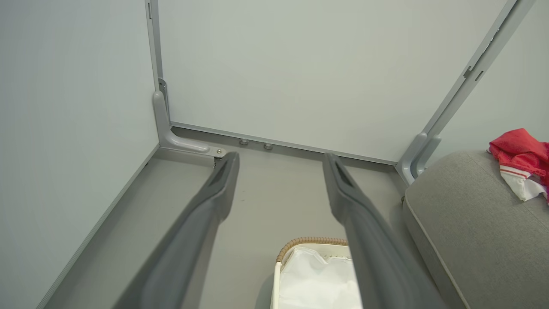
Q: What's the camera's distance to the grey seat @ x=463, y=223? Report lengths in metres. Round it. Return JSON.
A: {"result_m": 0.49}
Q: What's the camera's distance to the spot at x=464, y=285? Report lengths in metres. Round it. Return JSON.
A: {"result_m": 0.45}
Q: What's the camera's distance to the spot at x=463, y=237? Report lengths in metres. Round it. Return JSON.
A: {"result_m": 0.48}
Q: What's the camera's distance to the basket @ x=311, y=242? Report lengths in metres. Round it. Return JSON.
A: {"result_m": 0.47}
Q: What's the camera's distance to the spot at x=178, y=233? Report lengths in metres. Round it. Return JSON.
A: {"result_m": 0.07}
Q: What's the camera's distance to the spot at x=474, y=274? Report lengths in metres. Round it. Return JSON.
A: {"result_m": 0.44}
